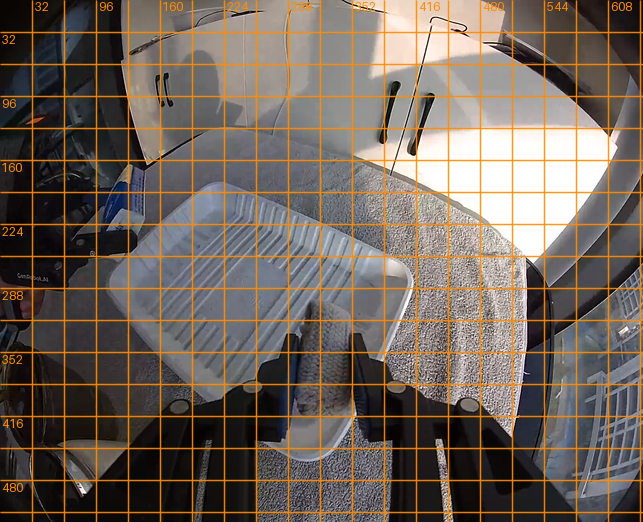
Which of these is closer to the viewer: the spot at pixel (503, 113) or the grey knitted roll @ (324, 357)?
It's the grey knitted roll @ (324, 357).

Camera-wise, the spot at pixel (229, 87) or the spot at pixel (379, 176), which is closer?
The nearer one is the spot at pixel (379, 176).

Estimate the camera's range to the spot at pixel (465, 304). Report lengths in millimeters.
The spot at pixel (465, 304) sits about 250 mm away.

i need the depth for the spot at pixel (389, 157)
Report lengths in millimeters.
About 433 mm from the camera.

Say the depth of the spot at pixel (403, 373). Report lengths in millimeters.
204 mm from the camera.

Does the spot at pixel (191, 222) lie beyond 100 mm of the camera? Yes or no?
Yes

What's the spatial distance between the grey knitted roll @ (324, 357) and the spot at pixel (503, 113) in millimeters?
Around 448 mm.

